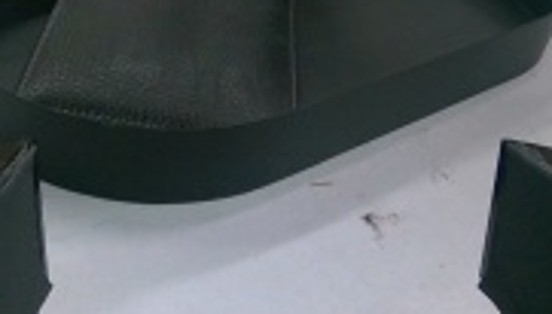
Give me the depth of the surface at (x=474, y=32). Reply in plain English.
Its depth is about 13.3 inches.
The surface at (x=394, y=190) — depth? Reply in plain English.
9.2 inches from the camera.
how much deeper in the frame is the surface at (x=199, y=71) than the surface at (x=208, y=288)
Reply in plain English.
It's 2.8 inches deeper.
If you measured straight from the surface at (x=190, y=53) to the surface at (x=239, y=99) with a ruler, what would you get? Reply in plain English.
roughly 1.1 inches
